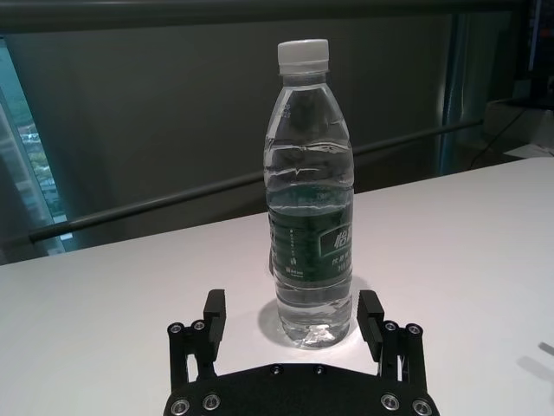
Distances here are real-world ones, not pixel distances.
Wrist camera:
Query: Let me check the distance from the spot at pixel (340, 16) to the spot at pixel (111, 48).
Result: about 49.5 cm
Query: How far away does the spot at pixel (29, 112) sit from the point where this was shot?
Result: about 66.5 cm
Query: Judge whether the spot at pixel (30, 92) lies more than 90 cm away from the camera. Yes or no?
Result: no
Query: What distance separates the spot at pixel (245, 348) from the spot at pixel (208, 199)?
Result: about 59.1 cm
Query: What depth would a depth sensor at the camera report for the spot at pixel (208, 199)?
Result: about 83.6 cm
Query: the spot at pixel (158, 33) further than 100 cm from cam
Yes or no?
Result: no
Query: What is the depth separation between the spot at pixel (245, 348) and the spot at pixel (340, 16), the farther of the two?
Result: about 47.6 cm
Query: Along the viewing direction, how far away is the spot at pixel (111, 48)?
Result: about 67.8 cm
